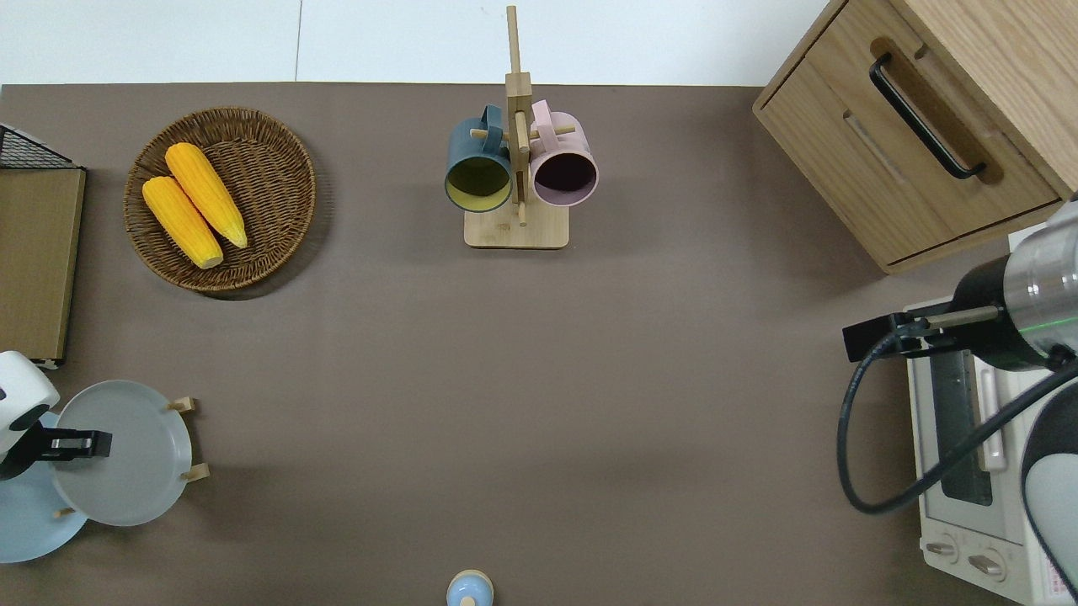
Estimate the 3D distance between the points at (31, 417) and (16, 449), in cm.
5.2
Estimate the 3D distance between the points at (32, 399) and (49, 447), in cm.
10.0
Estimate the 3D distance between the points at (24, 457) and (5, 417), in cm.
7.7
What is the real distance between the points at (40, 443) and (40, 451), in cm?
0.9
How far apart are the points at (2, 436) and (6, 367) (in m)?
0.06
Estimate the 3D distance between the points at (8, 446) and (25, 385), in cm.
5.7
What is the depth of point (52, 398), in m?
0.54
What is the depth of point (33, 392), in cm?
53.5
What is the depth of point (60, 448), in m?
0.61
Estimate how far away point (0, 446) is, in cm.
52.4
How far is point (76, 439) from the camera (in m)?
0.62
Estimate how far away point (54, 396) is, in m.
0.55
